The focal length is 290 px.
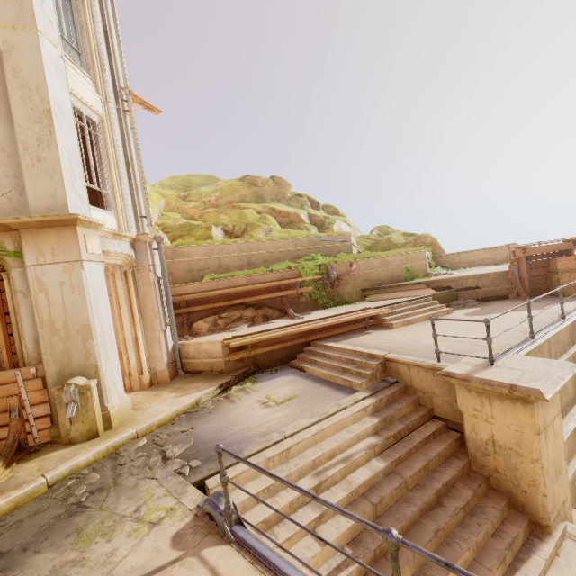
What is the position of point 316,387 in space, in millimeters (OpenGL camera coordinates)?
(714, -2504, -7250)

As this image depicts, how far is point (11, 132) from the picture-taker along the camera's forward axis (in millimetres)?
5887

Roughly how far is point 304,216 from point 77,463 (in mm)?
20694

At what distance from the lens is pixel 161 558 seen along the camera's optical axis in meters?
3.12

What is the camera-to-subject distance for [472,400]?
16.8 feet

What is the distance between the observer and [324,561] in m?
3.82

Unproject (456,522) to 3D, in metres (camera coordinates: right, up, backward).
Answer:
(2.61, -3.63, -4.46)

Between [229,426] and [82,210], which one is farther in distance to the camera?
[82,210]

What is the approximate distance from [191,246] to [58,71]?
254 inches

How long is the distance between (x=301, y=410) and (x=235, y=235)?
1296 centimetres

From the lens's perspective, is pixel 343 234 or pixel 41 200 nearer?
pixel 41 200

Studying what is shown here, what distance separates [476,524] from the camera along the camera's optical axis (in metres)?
4.42

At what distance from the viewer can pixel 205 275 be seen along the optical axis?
12031 mm

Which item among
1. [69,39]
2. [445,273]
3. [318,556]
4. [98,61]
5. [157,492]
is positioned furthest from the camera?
[445,273]

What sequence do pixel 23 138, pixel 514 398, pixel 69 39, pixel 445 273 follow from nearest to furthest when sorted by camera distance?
pixel 514 398 < pixel 23 138 < pixel 69 39 < pixel 445 273

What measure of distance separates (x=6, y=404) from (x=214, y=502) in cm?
514

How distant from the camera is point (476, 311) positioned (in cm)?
1071

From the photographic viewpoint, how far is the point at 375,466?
196 inches

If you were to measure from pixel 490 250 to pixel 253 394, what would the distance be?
56.8 feet

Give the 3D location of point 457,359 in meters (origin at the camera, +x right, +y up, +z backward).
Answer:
(3.67, -1.55, -6.23)

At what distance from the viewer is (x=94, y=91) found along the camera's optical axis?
8086mm

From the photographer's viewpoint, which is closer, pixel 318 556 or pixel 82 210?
pixel 318 556

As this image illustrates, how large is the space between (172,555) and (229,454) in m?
1.26
